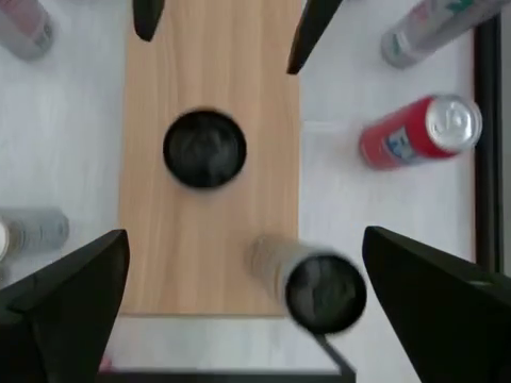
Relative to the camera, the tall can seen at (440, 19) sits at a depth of 35.1 centimetres.
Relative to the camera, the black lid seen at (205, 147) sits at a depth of 22.3 centimetres.
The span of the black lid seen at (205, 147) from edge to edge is 5.3 centimetres.
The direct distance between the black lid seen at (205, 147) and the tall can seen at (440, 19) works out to 30.6 centimetres.
